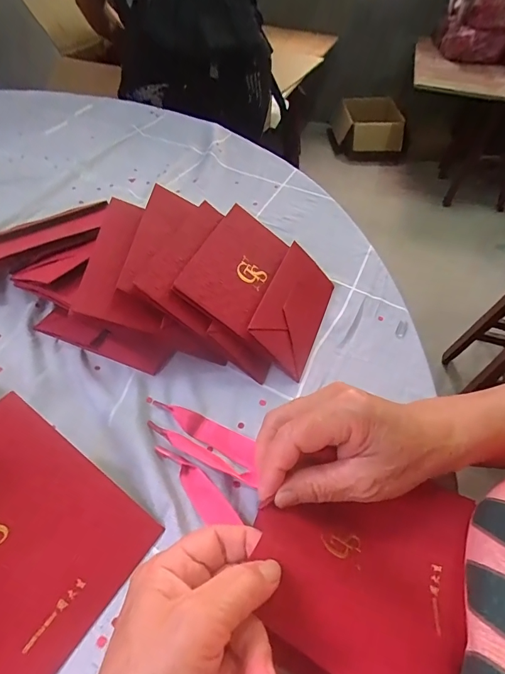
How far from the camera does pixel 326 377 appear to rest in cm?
37.3

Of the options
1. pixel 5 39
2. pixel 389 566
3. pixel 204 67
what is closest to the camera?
pixel 389 566

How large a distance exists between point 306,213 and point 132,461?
42.1cm

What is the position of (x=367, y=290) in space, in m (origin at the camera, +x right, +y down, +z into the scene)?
(0.128, -0.052, 0.453)

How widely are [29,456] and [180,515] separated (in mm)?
107

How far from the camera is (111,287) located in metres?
0.341

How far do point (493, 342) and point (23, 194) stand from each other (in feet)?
4.778

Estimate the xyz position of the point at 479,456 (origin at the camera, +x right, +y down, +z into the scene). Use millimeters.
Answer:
(149, 79, 268)

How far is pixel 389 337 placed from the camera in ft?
1.340

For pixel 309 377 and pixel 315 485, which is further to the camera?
pixel 309 377

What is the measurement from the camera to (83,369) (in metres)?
0.366

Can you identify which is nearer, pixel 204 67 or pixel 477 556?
pixel 477 556

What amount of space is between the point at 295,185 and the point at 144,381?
414 millimetres

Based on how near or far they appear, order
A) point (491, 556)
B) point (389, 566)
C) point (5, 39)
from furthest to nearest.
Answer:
point (5, 39) > point (389, 566) > point (491, 556)

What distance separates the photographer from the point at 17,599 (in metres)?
0.231

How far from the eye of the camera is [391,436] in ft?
0.786

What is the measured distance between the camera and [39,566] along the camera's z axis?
24.1cm

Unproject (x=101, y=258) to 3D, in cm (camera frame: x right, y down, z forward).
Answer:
(-13.3, -6.9, 35.8)

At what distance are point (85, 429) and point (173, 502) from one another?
94 mm

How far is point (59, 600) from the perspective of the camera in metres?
0.238

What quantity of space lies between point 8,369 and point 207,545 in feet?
0.861

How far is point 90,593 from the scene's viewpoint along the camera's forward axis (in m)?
0.246

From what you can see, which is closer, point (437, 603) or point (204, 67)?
point (437, 603)
